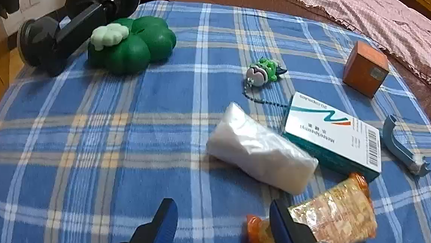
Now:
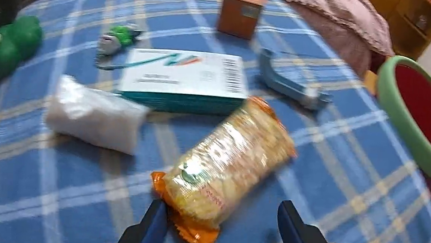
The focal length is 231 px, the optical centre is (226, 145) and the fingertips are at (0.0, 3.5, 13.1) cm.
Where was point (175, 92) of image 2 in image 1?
[329, 149]
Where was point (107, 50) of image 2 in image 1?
[255, 82]
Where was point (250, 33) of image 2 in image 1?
[373, 93]
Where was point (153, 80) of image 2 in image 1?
[313, 131]
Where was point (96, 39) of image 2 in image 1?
[238, 65]
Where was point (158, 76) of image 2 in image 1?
[318, 129]
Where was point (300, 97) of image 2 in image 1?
[410, 163]
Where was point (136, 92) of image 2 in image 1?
[297, 137]
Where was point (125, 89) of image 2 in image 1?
[288, 131]
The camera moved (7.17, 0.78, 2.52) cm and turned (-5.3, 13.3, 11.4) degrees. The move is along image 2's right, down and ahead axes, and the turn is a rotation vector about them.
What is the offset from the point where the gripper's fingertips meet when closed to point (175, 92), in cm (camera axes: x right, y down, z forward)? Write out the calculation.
Same point in image 1: (329, 149)
Lens distortion: too large to triangulate
Depth: about 14.5 cm
Right of the camera = (x - centre x) * depth / focal length = (175 - 226) * 14.5 / 231 = -3.2 cm
Down from the camera = (y - centre y) * depth / focal length = (92 - 145) * 14.5 / 231 = -3.3 cm
From the fingertips = (right, down, depth) - fingertips = (-3.2, -3.3, 14.5) - (0.0, 3.5, 13.1) = (-3.2, -6.8, 1.4) cm
If I closed now, would that point be between the fingertips? no
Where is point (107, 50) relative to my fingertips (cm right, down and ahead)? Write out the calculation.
Same point in image 1: (255, 82)
Lens distortion: too large to triangulate
Depth: about 17.1 cm
Right of the camera: about -10.5 cm
Down from the camera: about -8.3 cm
From the fingertips = (right, down, depth) - fingertips = (-10.5, -8.3, 17.1) - (0.0, 3.5, 13.1) = (-10.5, -11.8, 4.0) cm
If I closed now, would that point be between the fingertips? no
